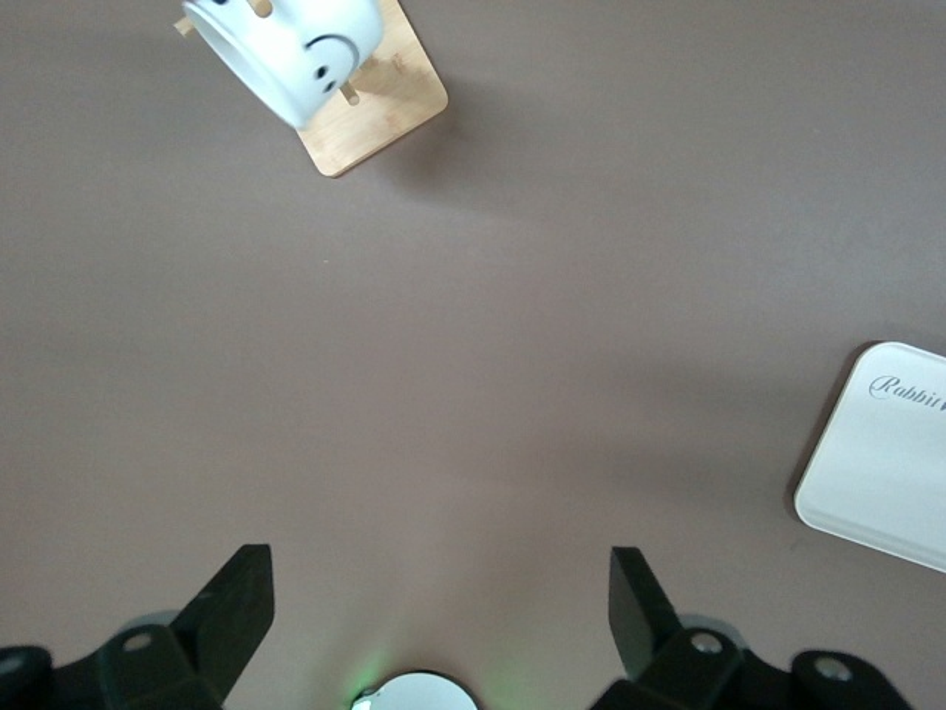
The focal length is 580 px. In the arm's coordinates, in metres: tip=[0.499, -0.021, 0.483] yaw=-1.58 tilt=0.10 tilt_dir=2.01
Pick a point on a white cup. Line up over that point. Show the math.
White cup: at (293, 55)
Going straight down, the gripper lands at: (507, 359)
Gap right in the image: about -0.110 m
Gap up in the image: about 0.219 m
Image right, in the arm's axes = (cos(yaw), sin(yaw)) = (cos(-1.58), sin(-1.58)) = (-0.009, -1.000)
Image up, in the arm's axes = (-sin(yaw), cos(yaw)) = (1.000, -0.009)
Move = gap right * image right + gap up * image up = -0.110 * (-0.009, -1.000) + 0.219 * (1.000, -0.009) = (0.220, 0.108) m
New position = tip + move = (0.499, -0.021) + (0.220, 0.108) = (0.719, 0.087) m
Distance to move = sqrt(0.220^2 + 0.108^2) = 0.245 m
Lined up before moving (within 0.02 m)? 0.245 >= 0.02, so no
